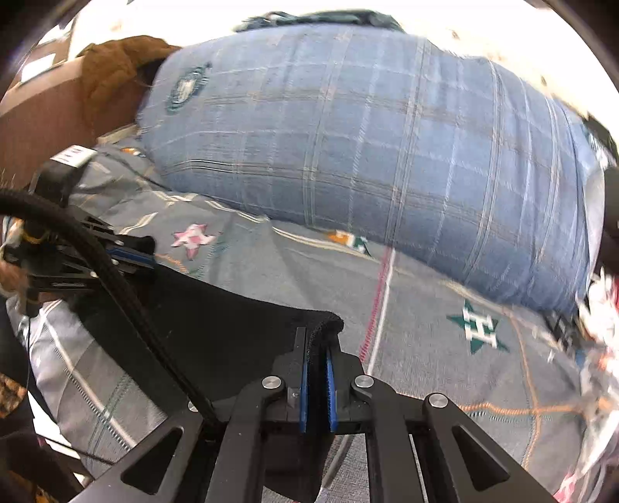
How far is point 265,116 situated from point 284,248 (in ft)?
0.933

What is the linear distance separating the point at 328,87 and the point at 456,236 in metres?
0.356

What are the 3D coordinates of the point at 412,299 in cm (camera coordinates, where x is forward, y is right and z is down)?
(30.2, 13.9, 3.7)

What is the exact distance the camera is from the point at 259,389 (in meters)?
0.069

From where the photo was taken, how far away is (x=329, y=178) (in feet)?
1.322

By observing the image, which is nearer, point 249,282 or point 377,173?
point 249,282

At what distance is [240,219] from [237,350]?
309 mm

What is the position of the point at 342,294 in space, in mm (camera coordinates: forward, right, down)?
(293, 40, 28)

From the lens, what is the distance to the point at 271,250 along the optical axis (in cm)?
34.4

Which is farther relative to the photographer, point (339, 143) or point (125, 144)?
point (125, 144)

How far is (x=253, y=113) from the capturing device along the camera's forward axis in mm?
402

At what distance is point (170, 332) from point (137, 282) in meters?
0.083

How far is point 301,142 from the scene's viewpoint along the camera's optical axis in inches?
15.58

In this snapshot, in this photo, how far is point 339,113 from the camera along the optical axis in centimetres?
35.7

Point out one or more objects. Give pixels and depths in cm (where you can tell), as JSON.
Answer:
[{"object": "pants", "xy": [216, 321], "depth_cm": 17.8}, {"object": "brown box", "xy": [45, 108]}, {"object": "brown garment", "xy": [112, 65]}]

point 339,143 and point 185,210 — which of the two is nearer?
point 339,143

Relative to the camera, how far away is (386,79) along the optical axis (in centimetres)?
30.8

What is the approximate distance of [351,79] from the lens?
1.077 ft
